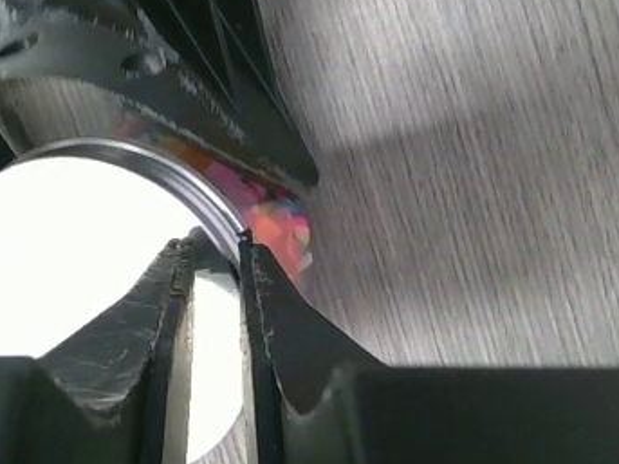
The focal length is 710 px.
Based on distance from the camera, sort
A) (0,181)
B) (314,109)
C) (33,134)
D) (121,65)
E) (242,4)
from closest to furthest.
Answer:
(121,65), (0,181), (242,4), (314,109), (33,134)

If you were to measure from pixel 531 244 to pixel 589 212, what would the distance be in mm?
17

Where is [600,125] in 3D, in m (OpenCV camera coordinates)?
(0.074, -0.028, 0.187)

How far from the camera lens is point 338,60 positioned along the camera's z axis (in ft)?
0.647

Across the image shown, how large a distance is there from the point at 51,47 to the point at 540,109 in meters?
0.129

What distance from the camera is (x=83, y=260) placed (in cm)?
15.6

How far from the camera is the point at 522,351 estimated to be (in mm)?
211

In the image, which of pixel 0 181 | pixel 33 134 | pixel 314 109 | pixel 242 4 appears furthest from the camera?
pixel 33 134

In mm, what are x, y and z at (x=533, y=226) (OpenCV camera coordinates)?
(60, -2, 199)

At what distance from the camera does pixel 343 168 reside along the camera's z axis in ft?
0.678

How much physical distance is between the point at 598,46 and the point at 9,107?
17.9cm

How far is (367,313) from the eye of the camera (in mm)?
219

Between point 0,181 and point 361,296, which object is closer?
point 0,181

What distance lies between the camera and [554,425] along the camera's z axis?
0.039 m

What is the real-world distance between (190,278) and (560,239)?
11.5cm

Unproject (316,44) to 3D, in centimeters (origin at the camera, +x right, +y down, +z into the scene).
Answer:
(0.2, -5.3, 19.7)

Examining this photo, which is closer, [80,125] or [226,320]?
[226,320]

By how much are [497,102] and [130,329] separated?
12.8 centimetres

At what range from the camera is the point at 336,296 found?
0.722ft

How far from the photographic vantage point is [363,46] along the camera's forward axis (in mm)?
194

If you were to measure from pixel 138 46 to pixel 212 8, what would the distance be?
4.5cm

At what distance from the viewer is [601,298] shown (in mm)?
201

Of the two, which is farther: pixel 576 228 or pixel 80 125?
pixel 80 125
